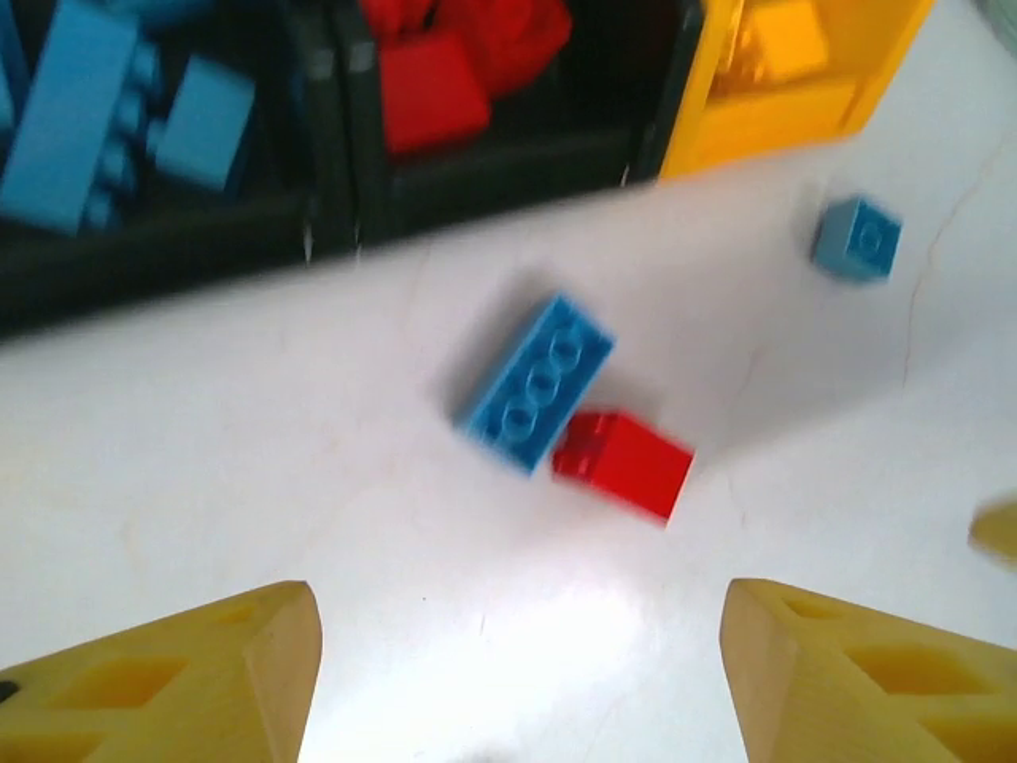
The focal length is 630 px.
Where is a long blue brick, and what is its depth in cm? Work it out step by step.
Location: (539, 383)
Edge pixels: (493, 450), (585, 311)
Apparent span = √((585 - 493)² + (450 - 311)²) = 167 px
Actual span ≈ 6.4 cm
Depth = focal length · actual span / apparent span = 630 · 6.4 / 167 = 24.1 cm
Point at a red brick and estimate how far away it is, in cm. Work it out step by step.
Location: (623, 461)
Edge pixels: (607, 495), (640, 421)
Apparent span = √((640 - 607)² + (495 - 421)²) = 81 px
Actual span ≈ 3.1 cm
Depth = focal length · actual span / apparent span = 630 · 3.1 / 81 = 24.1 cm
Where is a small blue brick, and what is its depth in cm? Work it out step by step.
Location: (858, 239)
Edge pixels: (845, 280), (867, 201)
Apparent span = √((867 - 845)² + (280 - 201)²) = 82 px
Actual span ≈ 3.9 cm
Depth = focal length · actual span / apparent span = 630 · 3.9 / 82 = 30.0 cm
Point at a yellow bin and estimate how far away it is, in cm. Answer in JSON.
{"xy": [763, 126], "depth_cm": 25.5}
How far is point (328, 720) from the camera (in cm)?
22.2
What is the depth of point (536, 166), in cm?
21.3
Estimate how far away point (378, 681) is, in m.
0.229
